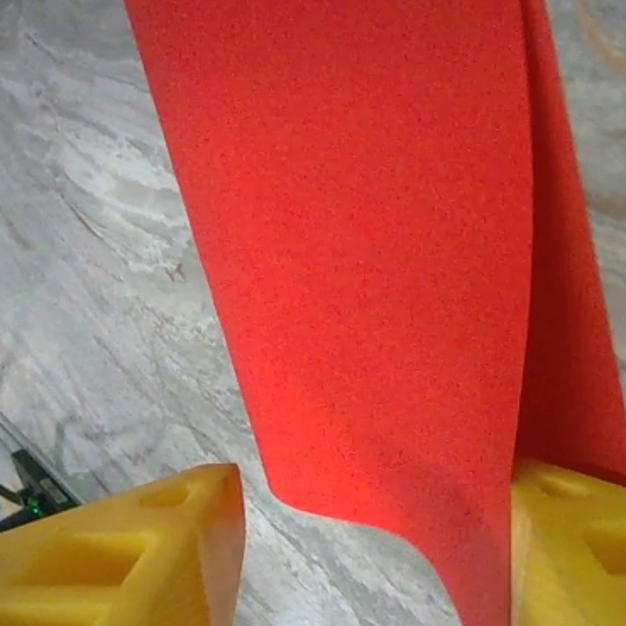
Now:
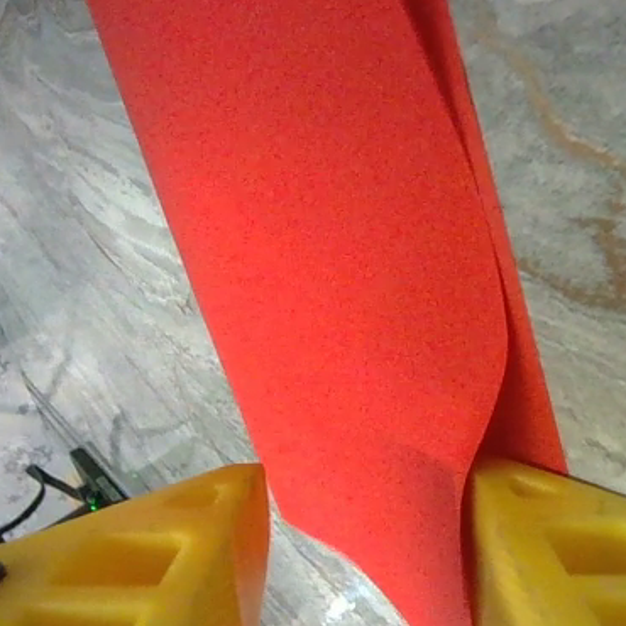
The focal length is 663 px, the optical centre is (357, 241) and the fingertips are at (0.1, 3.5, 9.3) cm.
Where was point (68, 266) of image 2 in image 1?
[39, 244]
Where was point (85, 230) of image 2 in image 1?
[66, 203]
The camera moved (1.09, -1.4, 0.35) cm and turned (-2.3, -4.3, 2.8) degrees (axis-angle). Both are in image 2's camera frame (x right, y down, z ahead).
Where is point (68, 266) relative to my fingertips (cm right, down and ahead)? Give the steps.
In image 1: (39, 244)
Lens distortion: small
With the camera's turn undone = (39, 244) rotated by (2.3, 4.3, -2.8) degrees = (98, 232)
Disparity in y = 232 − 266 = -34 px
Pixels from centre = 232 − 241 = -9 px
Depth = (focal length × move down − pixels from centre × move ahead) ÷ disparity = (663 × (-1.4) − (-9) × 0.35) ÷ (-34) = (-928.2 − (-3.15)) ÷ (-34) = -925.05 ÷ (-34) = 27.2 cm
Right of the camera = (x − centre x) × depth ÷ focal length = (68 − 357) × 27.2 ÷ 663 = -11.9 cm
Down from the camera = (y − centre y) × depth ÷ focal length = (266 − 241) × 27.2 ÷ 663 = 1.0 cm
Offset = (right, down, depth) − fingertips = (-11.9, 1.0, 27.2) − (0.1, 3.5, 9.3) = (-12.0, -2.5, 17.9) cm
Between the fingers? no
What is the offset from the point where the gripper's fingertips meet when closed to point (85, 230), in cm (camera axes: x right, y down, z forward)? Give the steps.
In image 1: (66, 203)
Lens distortion: small
With the camera's turn undone = (66, 203) rotated by (2.3, 4.3, -2.8) degrees = (121, 190)
Disparity in y = 190 − 230 = -40 px
Pixels from centre = 190 − 241 = -51 px
Depth = (focal length × move down − pixels from centre × move ahead) ÷ disparity = (663 × (-1.4) − (-51) × 0.35) ÷ (-40) = (-928.2 − (-17.85)) ÷ (-40) = -910.35 ÷ (-40) = 22.8 cm
Right of the camera = (x − centre x) × depth ÷ focal length = (85 − 357) × 22.8 ÷ 663 = -9.4 cm
Down from the camera = (y − centre y) × depth ÷ focal length = (230 − 241) × 22.8 ÷ 663 = -0.4 cm
Offset = (right, down, depth) − fingertips = (-9.4, -0.4, 22.8) − (0.1, 3.5, 9.3) = (-9.5, -3.9, 13.5) cm
Between the fingers? no
